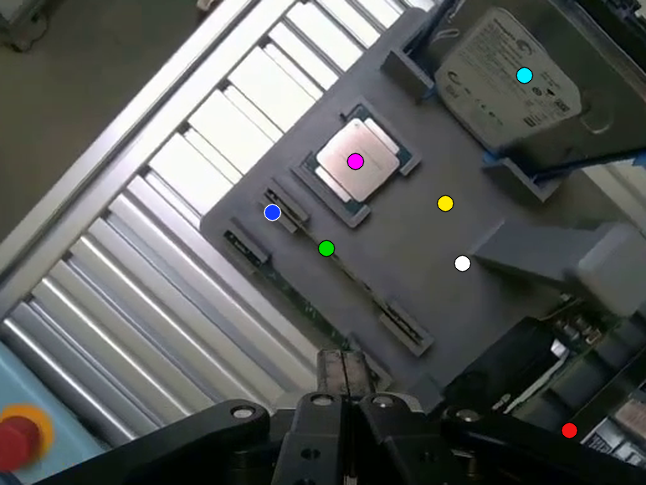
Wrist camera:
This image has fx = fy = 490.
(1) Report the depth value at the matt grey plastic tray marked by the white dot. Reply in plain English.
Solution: Depth: 0.329m.
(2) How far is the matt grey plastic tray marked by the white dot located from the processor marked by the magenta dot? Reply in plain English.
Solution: Looks like 0.099m.
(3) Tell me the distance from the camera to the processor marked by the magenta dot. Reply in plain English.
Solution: Its depth is about 0.309m.
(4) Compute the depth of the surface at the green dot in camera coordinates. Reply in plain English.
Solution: Depth: 0.319m.
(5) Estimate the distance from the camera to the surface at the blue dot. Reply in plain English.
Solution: 0.301m, roughly.
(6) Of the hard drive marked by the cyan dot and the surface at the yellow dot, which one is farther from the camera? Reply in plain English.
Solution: The surface at the yellow dot is more distant.
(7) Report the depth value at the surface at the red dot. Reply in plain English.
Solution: About 0.329m.
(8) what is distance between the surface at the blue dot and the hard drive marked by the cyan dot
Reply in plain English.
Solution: They're about 0.156m apart.
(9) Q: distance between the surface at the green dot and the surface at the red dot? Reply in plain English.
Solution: 0.200m
